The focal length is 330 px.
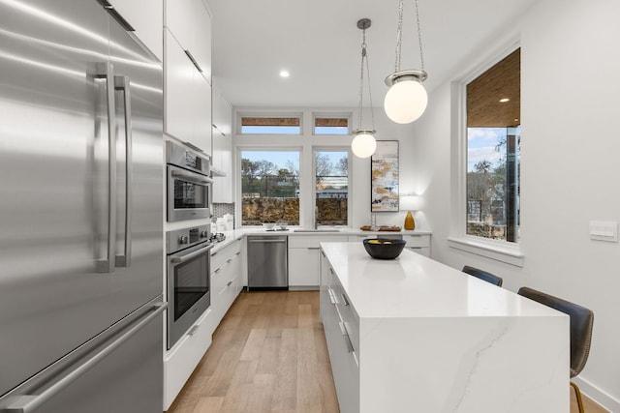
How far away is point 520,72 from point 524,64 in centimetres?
15

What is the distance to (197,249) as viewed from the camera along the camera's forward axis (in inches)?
91.0

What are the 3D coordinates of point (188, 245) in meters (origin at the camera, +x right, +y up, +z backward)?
(-0.80, -0.26, -2.15)

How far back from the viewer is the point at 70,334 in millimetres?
980

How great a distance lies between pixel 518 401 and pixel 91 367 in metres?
1.48

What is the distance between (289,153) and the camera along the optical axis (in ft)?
18.2

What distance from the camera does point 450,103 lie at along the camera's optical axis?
413 centimetres

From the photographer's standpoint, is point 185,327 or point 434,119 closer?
point 185,327

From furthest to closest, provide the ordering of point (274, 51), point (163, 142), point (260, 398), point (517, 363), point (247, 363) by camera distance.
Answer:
point (274, 51)
point (247, 363)
point (260, 398)
point (163, 142)
point (517, 363)

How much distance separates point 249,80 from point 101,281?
3.65 metres

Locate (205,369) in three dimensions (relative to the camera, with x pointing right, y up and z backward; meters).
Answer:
(-0.81, -1.27, -2.52)

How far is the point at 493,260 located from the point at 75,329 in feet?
11.3

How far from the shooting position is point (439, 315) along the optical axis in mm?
1186

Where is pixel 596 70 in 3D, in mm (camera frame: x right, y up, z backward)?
(1880, 897, -2135)

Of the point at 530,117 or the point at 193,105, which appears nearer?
the point at 193,105

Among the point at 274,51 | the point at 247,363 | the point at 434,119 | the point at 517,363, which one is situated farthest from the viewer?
the point at 434,119

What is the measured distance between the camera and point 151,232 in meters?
1.57

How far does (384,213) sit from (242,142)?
2627mm

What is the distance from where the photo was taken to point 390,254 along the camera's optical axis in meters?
2.37

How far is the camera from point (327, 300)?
8.73 feet

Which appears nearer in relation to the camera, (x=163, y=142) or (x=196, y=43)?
(x=163, y=142)

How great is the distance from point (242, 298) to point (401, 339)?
3708 millimetres

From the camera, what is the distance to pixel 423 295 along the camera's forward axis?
1.44 metres
